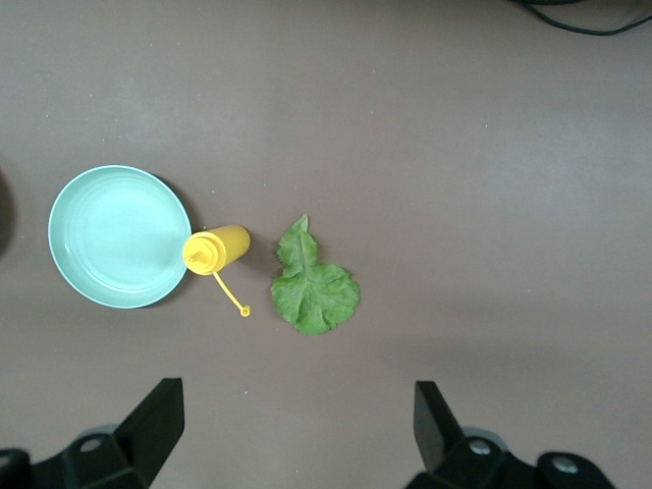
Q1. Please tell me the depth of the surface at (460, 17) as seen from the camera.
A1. 0.519 meters

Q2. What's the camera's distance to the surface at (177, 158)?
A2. 0.547 meters

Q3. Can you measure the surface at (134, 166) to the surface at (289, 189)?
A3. 0.220 meters

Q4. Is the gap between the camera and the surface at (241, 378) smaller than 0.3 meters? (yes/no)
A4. no

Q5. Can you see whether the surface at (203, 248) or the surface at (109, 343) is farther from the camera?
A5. the surface at (109, 343)

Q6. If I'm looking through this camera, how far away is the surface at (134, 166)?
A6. 0.550 meters

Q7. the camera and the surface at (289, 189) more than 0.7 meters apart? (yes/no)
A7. no

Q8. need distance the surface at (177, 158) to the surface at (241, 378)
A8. 0.334 meters

